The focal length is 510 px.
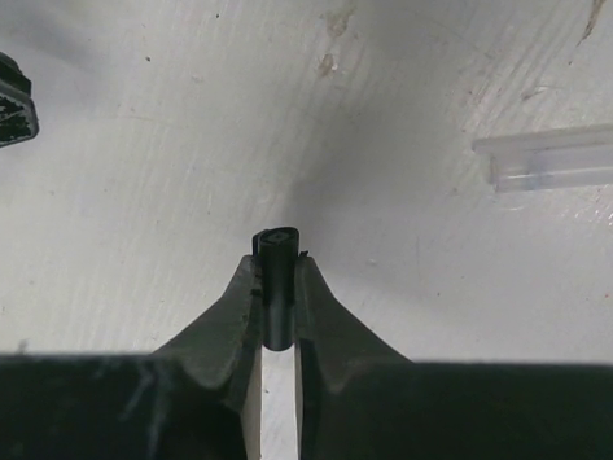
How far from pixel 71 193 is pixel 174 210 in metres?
0.04

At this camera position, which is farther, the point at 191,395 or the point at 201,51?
the point at 201,51

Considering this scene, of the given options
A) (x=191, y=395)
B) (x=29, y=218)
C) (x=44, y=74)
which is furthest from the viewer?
(x=29, y=218)

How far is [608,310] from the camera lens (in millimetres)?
162

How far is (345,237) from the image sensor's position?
16.8 centimetres

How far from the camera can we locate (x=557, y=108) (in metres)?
0.14

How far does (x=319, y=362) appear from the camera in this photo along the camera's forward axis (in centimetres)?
7.6

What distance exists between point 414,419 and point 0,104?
0.410ft

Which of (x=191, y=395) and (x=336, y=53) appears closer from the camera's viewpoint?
(x=191, y=395)

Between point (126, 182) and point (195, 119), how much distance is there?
0.116ft

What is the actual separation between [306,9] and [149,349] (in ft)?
0.46

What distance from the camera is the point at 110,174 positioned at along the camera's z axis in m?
0.17

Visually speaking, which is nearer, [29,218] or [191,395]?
[191,395]

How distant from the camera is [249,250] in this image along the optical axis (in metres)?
0.18

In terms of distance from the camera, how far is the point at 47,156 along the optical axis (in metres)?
0.18

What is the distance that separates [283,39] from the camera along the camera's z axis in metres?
0.15

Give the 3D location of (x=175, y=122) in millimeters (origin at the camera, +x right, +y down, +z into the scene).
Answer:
(-43, -36, 164)

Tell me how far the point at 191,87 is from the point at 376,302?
0.09 meters

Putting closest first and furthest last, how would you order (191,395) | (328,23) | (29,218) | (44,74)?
(191,395) → (328,23) → (44,74) → (29,218)

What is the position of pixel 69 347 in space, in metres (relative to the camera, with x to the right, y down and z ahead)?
(-0.099, 0.049, 0.207)

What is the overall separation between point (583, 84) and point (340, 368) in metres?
0.12

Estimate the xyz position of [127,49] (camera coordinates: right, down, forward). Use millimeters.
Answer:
(-58, -58, 158)

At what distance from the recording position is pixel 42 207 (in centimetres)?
18.5
